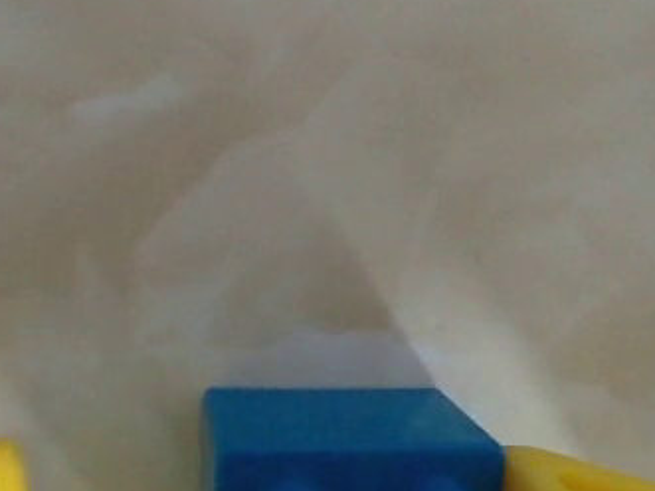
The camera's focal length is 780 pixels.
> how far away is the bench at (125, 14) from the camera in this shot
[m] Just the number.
0.089
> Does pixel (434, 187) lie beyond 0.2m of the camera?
No
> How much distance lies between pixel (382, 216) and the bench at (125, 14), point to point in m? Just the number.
0.040
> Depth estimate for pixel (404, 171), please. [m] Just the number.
0.100
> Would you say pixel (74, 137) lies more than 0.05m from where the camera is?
Yes
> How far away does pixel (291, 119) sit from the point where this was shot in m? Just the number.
0.095
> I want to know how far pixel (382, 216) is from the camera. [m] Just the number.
0.100
